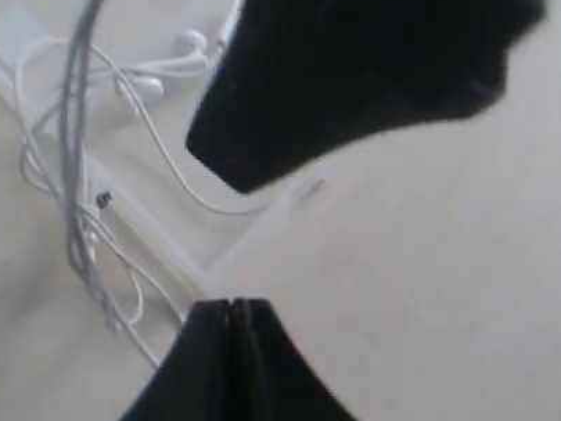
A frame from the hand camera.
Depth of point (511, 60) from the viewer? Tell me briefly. 30.7 cm, roughly.
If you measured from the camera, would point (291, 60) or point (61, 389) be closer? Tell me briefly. It looks like point (291, 60) is nearer.
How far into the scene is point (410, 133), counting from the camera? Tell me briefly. Looks like 28.7 cm.
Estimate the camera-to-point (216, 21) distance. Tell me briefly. The depth is 30.5 cm.
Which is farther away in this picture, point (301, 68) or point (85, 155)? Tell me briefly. I'd go with point (85, 155).
